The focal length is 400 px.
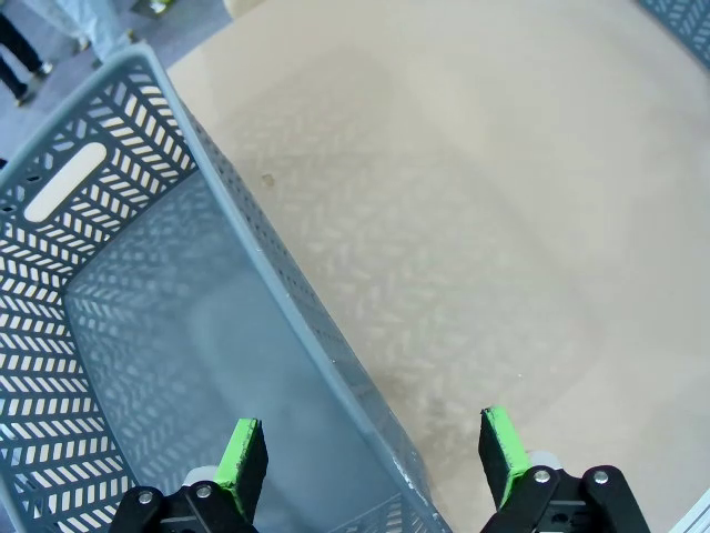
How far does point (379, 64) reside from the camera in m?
0.290

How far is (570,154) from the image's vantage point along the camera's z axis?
0.256m

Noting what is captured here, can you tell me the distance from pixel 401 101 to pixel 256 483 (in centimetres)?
26.9

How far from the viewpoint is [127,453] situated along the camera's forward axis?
26.2cm

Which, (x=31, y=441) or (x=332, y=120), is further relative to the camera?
(x=332, y=120)

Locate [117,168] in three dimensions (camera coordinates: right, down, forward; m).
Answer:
(-0.173, -0.082, 0.240)

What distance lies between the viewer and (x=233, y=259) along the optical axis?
0.274m

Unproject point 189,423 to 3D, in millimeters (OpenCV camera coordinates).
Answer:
(-123, 100, 258)

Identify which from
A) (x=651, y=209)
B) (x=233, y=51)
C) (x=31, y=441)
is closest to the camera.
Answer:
(x=31, y=441)

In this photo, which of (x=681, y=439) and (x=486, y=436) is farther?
(x=681, y=439)

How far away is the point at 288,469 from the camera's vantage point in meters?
0.244

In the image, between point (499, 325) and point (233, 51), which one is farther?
point (233, 51)

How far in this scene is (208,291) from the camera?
0.272 m

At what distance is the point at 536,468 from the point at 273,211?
24.0 cm

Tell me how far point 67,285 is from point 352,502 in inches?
11.75

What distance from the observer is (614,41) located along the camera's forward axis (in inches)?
10.52

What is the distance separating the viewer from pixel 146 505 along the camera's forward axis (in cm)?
7.9

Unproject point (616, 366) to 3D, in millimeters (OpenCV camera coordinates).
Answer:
(171, 55, 227)

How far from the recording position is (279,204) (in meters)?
0.280

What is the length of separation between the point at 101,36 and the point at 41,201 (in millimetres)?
1726

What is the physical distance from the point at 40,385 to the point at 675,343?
461mm

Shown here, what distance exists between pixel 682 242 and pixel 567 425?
16.4 cm

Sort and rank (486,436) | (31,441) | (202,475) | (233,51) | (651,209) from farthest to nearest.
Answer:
(233,51) → (651,209) → (31,441) → (486,436) → (202,475)
